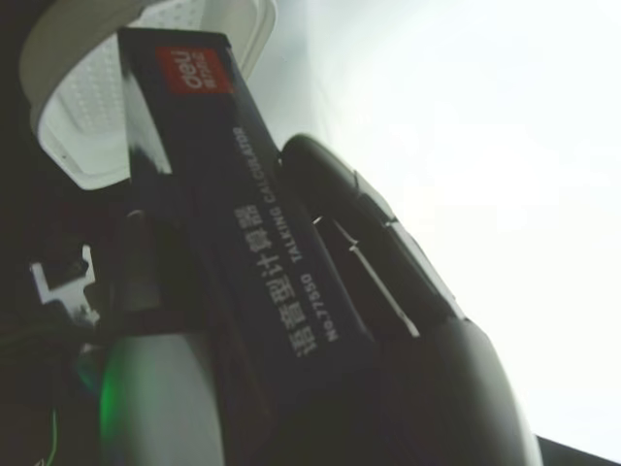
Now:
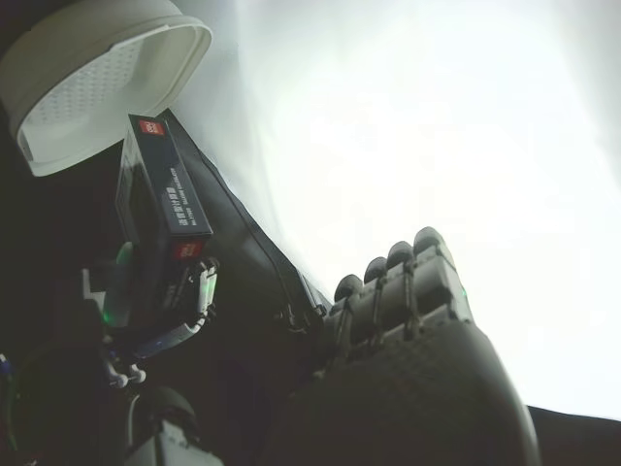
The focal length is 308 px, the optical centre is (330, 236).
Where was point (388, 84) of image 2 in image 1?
[524, 57]
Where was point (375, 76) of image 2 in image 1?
[504, 46]
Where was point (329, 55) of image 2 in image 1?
[432, 24]
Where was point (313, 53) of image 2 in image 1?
[408, 24]
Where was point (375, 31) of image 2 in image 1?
out of view
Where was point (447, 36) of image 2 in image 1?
out of view
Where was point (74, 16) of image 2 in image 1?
out of view
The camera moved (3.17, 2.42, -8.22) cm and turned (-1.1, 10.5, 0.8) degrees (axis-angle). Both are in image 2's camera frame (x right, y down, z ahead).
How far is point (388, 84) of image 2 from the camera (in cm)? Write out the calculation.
Match in image 1: (524, 57)
Lens distortion: too large to triangulate
Depth: about 29.2 cm
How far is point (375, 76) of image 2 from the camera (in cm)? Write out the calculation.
Match in image 1: (504, 46)
Lens distortion: too large to triangulate
Depth: about 29.3 cm
